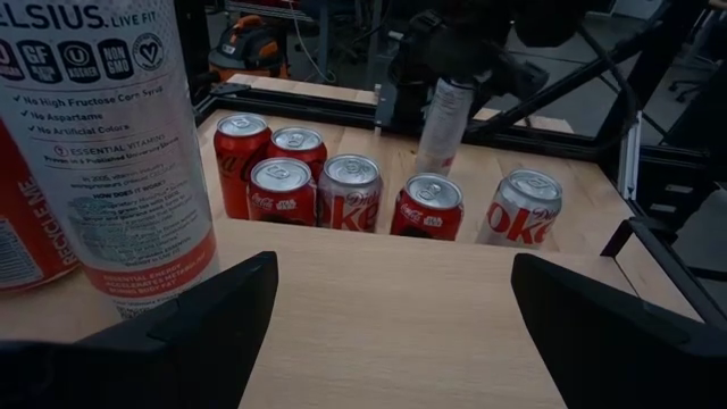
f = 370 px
If the white can located at (97, 109) were slid right in the camera's view with the gripper held still, would the two get closer? Answer in JSON.
=> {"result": "yes"}
If the camera had to dodge the white can located at (97, 109), which way should it dodge, right or left? Answer in JSON.
=> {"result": "right"}
If a portrait-mode effect kept the foreground crisp and blurred the background, which of the silver can located at (352, 183) or the white can located at (97, 109) would end up sharper? Answer in JSON.
=> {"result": "the white can"}
